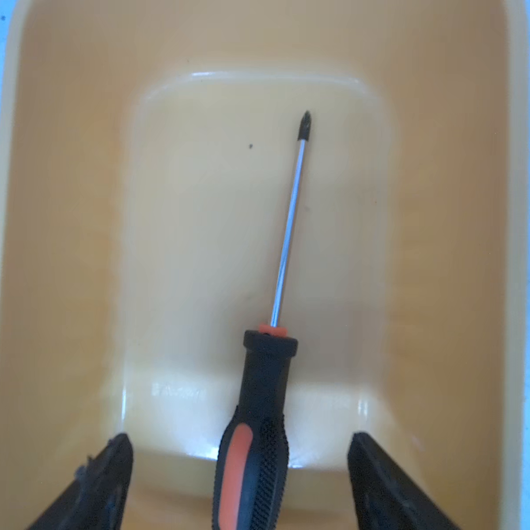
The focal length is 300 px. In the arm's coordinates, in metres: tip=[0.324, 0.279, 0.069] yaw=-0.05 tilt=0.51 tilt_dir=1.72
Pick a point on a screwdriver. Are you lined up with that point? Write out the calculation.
Screwdriver: pixel (266, 390)
Where the gripper would land: (254, 394)
Gap right in the image ≈ 0.006 m
Gap up in the image ≈ 0.002 m
Image right, in the arm's axes = (cos(yaw), sin(yaw)) = (cos(-0.05), sin(-0.05)) = (0.999, -0.050)
Image up, in the arm's axes = (-sin(yaw), cos(yaw)) = (0.050, 0.999)
Move = gap right × image right + gap up × image up = 0.006 × (0.999, -0.050) + 0.002 × (0.050, 0.999) = (0.006, 0.002) m
New position = tip + move = (0.324, 0.279) + (0.006, 0.002) = (0.330, 0.281) m
Distance to move = √(0.006² + 0.002²) = 0.006 m
Lined up (within 0.02 m)? 0.006 < 0.02, so yes
